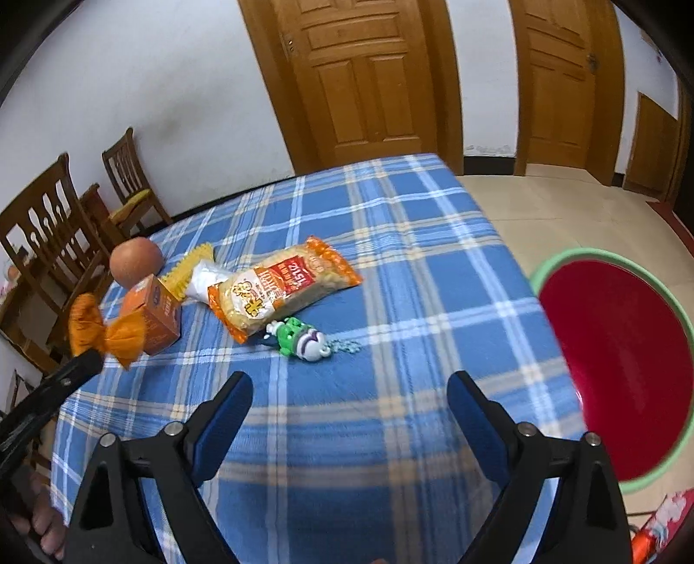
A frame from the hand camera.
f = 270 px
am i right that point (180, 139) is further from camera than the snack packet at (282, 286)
Yes
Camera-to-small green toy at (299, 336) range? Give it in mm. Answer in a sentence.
The small green toy at (299, 336) sits 155 millimetres from the camera.
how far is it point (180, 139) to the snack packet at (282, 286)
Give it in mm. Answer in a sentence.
Measured in 3D, the distance from point (180, 139) to the snack packet at (282, 286) is 1680 millimetres.
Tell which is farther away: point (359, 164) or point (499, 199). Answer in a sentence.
Of point (359, 164) and point (499, 199), the more remote from the camera is point (499, 199).
